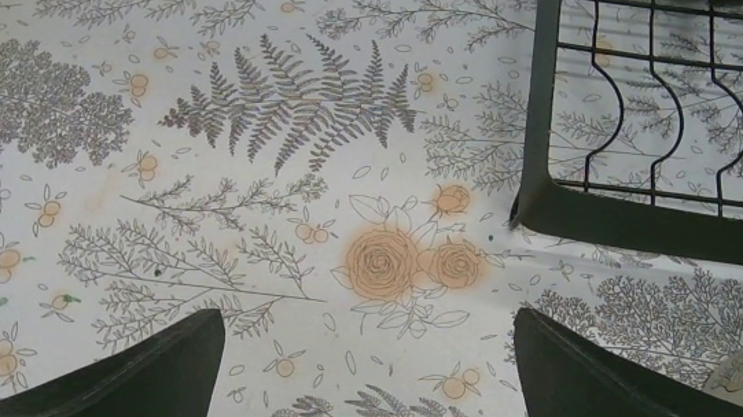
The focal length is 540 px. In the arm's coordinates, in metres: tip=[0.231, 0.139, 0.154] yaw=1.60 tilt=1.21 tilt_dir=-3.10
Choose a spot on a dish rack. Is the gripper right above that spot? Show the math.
Dish rack: at (668, 143)
Spot straight below the gripper: (376, 378)
Gap right in the image ≈ 0.175 m
Gap up in the image ≈ 0.140 m
Image right, in the arm's axes = (cos(yaw), sin(yaw)) = (cos(1.60), sin(1.60)) = (-0.029, 1.000)
Image up, in the arm's axes = (-sin(yaw), cos(yaw)) = (-1.000, -0.029)
Move = gap right × image right + gap up × image up = 0.175 × (-0.029, 1.000) + 0.140 × (-1.000, -0.029) = (-0.145, 0.171) m
Target = tip + move = (0.231, 0.139) + (-0.145, 0.171) = (0.086, 0.310) m
Distance to move = √((-0.145)² + 0.171²) = 0.224 m
Lined up (within 0.02 m)? 0.224 ≥ 0.02, so no
